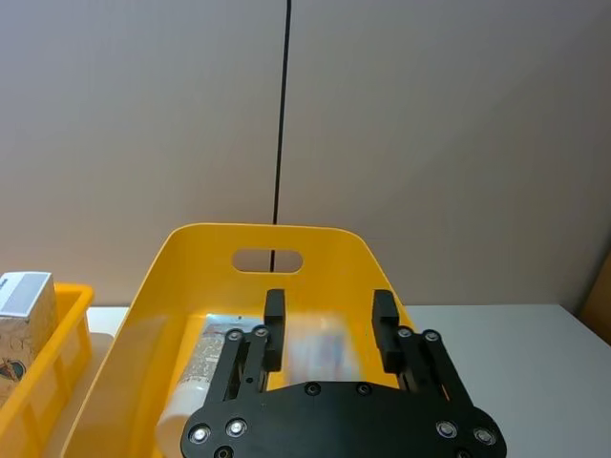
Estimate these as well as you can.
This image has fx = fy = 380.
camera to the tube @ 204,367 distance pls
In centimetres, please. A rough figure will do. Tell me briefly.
In this image, the depth of the tube @ 204,367 is roughly 32 centimetres.

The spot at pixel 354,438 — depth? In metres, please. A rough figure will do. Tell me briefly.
The range from the camera to the spot at pixel 354,438 is 0.11 metres.

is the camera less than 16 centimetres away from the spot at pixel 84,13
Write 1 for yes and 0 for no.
0

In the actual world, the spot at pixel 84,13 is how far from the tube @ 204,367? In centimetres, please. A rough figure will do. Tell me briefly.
The estimated distance from the tube @ 204,367 to the spot at pixel 84,13 is 32 centimetres.

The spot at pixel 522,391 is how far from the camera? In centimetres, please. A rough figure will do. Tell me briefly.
The spot at pixel 522,391 is at a depth of 40 centimetres.

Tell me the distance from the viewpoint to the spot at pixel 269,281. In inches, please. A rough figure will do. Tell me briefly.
The distance between the lens and the spot at pixel 269,281 is 17 inches.

